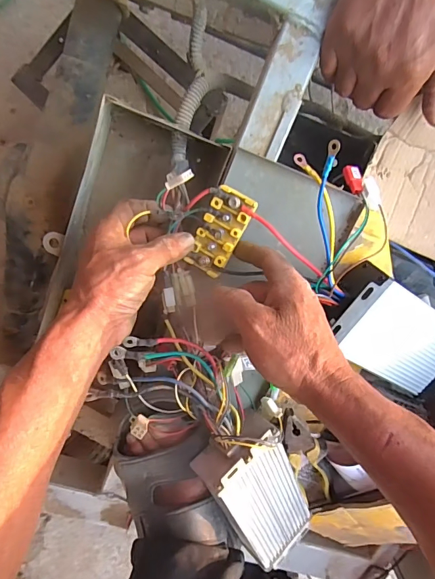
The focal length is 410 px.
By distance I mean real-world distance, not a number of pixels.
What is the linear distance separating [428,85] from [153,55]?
0.475 m

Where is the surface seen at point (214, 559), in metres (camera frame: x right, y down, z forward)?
(-0.003, 0.264, 0.398)

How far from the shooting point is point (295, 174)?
0.376 m

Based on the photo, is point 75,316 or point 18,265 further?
point 18,265

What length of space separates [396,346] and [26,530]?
382 mm

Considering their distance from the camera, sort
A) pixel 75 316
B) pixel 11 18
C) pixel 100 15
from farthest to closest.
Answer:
pixel 11 18 > pixel 100 15 > pixel 75 316

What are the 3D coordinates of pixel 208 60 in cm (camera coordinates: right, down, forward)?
(-2.1, -53.3, 94.8)

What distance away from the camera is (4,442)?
263 mm

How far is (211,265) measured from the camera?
38.4 cm

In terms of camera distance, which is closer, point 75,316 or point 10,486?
point 10,486

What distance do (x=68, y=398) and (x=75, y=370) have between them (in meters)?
0.021

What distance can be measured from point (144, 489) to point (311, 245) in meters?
0.305

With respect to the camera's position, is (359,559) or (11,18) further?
(11,18)

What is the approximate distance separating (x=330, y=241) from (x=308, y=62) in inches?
6.28

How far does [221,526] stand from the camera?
442 mm

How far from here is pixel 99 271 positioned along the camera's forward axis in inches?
12.61

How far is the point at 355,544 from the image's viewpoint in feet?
1.811

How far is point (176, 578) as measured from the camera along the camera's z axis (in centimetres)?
32.6

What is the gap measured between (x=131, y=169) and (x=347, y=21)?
0.835ft

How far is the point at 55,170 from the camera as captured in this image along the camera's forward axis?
1.815 ft

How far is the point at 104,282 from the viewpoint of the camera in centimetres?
31.7

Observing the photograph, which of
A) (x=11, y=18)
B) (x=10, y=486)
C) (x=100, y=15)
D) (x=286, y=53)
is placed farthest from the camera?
(x=11, y=18)

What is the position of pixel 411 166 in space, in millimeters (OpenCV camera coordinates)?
(191, -122, 403)
